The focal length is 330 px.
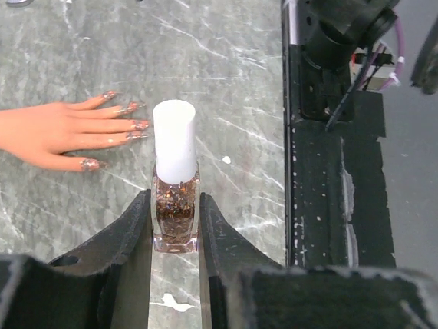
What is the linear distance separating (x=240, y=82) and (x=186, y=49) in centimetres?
9.1

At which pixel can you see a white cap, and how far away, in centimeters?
(174, 141), 11.8 centimeters

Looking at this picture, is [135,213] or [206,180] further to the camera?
[206,180]

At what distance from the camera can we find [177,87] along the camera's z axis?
0.443 metres

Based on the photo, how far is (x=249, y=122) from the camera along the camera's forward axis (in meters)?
0.438

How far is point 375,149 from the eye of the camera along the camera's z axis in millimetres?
438

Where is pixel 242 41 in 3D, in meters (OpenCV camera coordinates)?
(0.033, -0.177, 0.479)

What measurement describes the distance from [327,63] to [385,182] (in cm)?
16.8

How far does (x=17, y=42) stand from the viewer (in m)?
0.440

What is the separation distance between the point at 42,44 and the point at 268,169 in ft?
1.166

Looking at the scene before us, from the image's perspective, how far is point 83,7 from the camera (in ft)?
1.542

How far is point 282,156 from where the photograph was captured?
0.427 m

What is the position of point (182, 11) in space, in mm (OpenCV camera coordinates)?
(-55, -227, 485)

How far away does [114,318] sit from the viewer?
6.4 cm

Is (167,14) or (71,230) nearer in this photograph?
(71,230)

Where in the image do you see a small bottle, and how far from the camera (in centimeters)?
(175, 206), 13.0 centimeters

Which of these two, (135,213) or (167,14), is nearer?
(135,213)

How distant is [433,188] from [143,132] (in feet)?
1.213

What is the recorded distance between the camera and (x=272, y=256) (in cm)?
38.6
